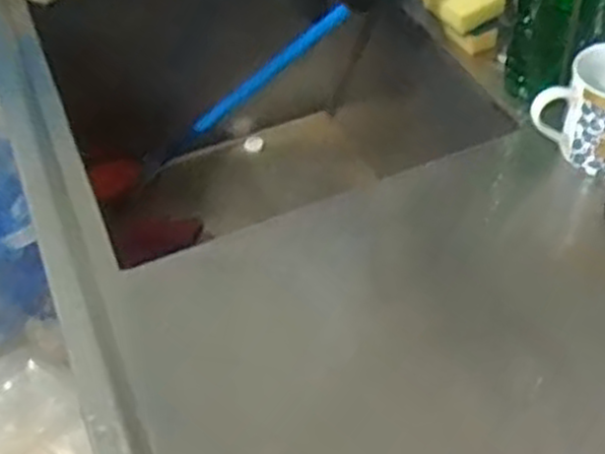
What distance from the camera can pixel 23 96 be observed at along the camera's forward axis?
3.163 ft

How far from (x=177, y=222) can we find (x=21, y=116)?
0.43 meters

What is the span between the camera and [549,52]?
770 millimetres

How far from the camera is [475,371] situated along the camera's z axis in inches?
28.88

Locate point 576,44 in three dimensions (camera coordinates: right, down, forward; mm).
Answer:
(267, -177, 740)

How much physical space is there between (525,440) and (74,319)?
41.9cm

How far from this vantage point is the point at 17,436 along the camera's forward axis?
39.90 inches

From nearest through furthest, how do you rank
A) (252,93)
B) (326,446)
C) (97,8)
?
1. (326,446)
2. (97,8)
3. (252,93)

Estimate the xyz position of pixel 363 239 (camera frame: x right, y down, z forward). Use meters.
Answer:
(0.058, 0.012, 0.754)

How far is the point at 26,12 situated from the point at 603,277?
0.77 metres

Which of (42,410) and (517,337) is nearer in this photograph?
(517,337)

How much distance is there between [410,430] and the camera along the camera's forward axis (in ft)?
2.38

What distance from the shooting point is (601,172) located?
726 millimetres

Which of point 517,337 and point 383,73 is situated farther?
point 383,73

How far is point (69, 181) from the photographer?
30.66 inches

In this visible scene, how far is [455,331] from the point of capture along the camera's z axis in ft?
2.41

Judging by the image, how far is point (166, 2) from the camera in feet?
3.72

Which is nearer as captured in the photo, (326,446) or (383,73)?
(326,446)

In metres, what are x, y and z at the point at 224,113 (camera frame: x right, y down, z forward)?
(-0.125, -0.182, 1.259)

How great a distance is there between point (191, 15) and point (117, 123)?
0.20m

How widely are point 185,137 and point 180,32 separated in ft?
0.57

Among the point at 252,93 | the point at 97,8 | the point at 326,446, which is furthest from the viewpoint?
the point at 252,93

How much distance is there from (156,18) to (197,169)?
277 millimetres
